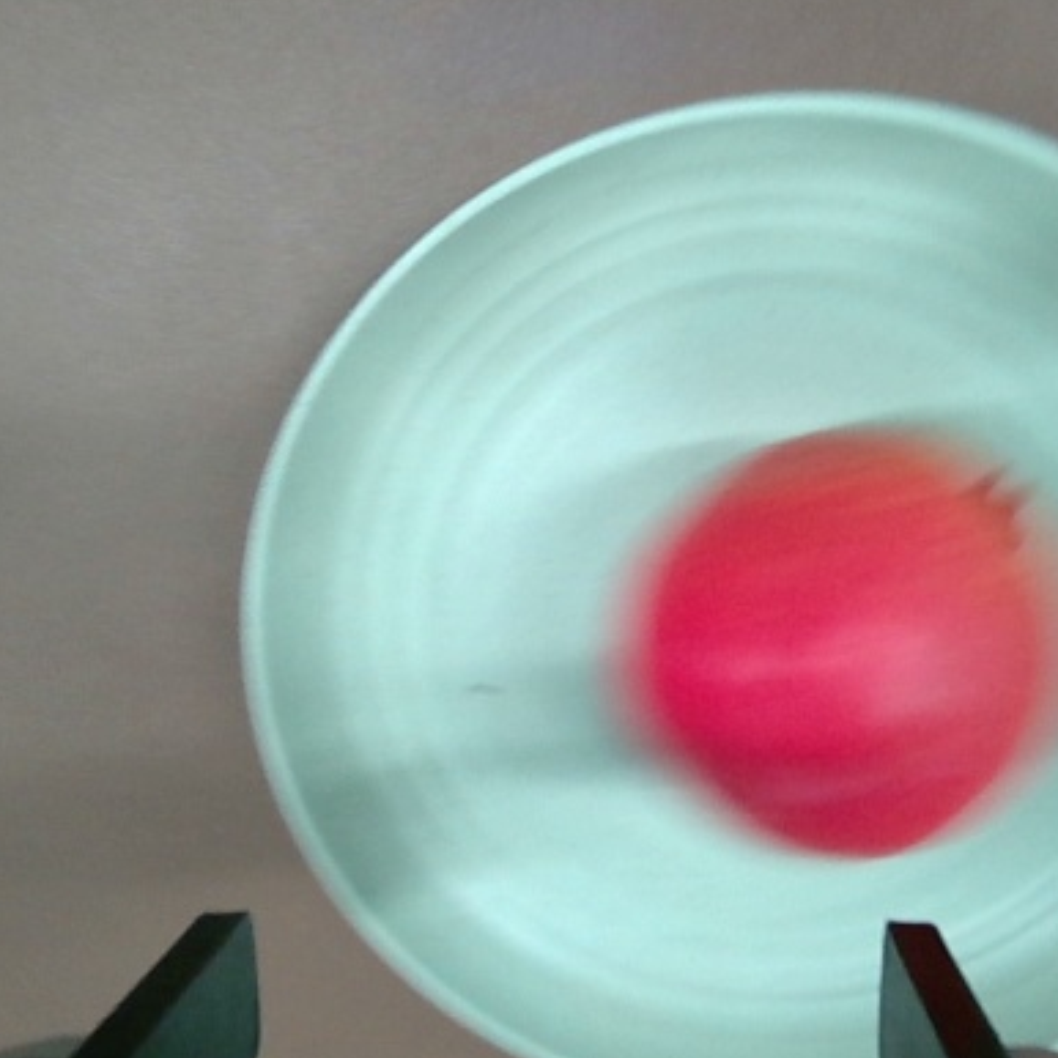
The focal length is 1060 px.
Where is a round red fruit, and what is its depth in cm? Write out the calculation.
Pixel: (840, 640)
Edge pixels: (715, 802), (995, 476)
Size in pixels = sqrt((995 - 715)^2 + (802 - 476)^2) = 430 px
Physical size ≈ 9.8 cm
Distance from the camera = focal length * physical size / size in pixels = 1060 * 9.8 / 430 = 24.2 cm
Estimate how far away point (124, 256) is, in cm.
23.7
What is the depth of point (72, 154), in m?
0.232
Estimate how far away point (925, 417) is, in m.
0.231
